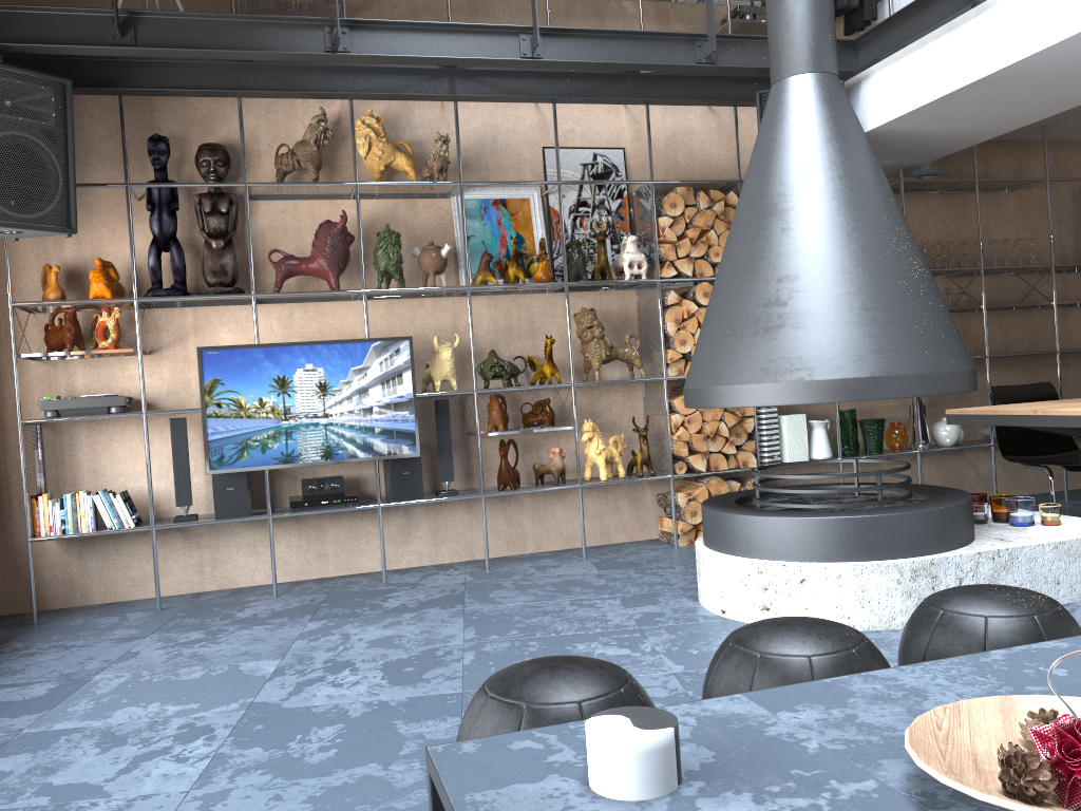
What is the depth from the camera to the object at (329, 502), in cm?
506.9
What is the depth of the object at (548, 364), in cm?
540.5
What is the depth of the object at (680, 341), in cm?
557.4
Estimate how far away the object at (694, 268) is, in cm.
565.1
